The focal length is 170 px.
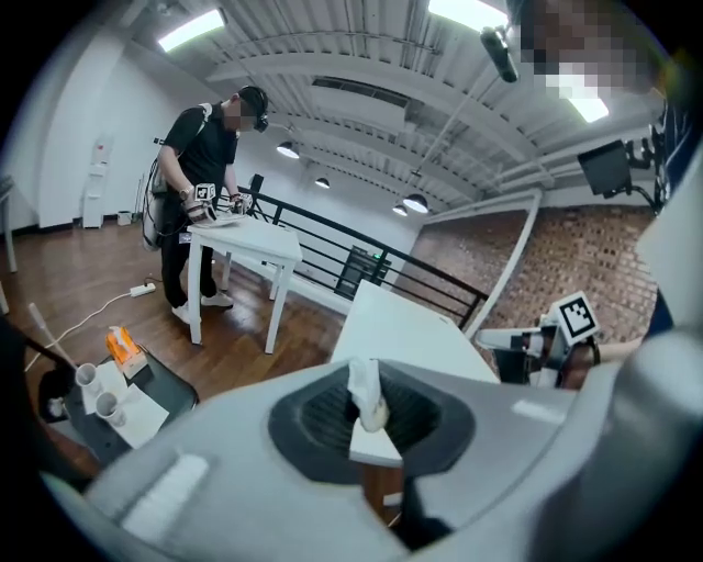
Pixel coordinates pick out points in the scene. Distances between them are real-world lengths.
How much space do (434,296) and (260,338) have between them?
10.539ft

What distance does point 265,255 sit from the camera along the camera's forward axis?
73.0 centimetres

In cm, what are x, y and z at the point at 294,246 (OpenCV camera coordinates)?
(-37.8, -19.1, 96.5)

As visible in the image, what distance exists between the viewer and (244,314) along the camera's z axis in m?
1.238

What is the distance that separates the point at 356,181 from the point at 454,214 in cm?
346.9

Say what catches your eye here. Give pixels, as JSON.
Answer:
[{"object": "tissue", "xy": [363, 385]}]

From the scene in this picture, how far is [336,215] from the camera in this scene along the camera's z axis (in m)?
5.706

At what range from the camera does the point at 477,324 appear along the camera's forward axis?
1.733 m

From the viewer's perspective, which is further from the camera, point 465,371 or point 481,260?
point 481,260

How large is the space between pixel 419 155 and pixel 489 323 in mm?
3266

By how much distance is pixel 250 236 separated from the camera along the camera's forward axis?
2.546ft

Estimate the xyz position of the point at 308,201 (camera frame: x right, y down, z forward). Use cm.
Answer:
(-177.4, -278.3, 557.9)

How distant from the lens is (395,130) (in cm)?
190.8

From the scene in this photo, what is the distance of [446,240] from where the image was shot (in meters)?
3.766

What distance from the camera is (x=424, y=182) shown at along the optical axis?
12.767 ft

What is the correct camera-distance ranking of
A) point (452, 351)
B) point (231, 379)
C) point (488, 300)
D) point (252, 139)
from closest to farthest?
point (452, 351) → point (231, 379) → point (488, 300) → point (252, 139)

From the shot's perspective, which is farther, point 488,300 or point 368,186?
point 368,186

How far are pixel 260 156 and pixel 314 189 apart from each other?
2.292 meters
